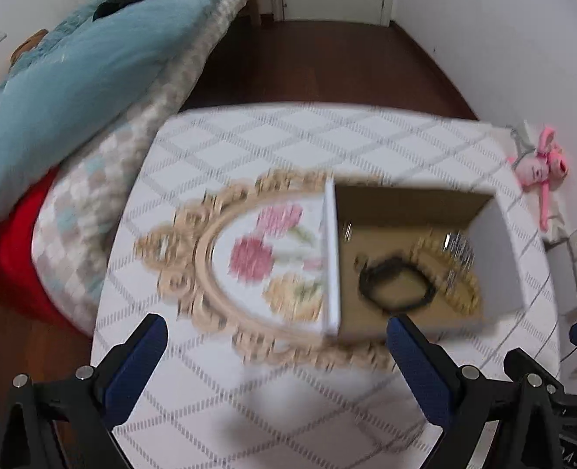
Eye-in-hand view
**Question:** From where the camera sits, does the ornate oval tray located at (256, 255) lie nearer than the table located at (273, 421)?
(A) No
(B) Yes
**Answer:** (A) No

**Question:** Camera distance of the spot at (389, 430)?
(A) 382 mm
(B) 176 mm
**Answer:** (B) 176 mm

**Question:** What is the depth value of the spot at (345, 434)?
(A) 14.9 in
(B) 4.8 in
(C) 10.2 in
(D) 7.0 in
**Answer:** (D) 7.0 in

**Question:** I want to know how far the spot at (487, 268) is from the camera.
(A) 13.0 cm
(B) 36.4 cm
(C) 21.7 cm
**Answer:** (C) 21.7 cm

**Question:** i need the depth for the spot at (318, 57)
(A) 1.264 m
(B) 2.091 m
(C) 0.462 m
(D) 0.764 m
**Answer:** (A) 1.264 m

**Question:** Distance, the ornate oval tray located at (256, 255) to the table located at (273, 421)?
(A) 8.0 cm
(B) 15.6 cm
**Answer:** (B) 15.6 cm

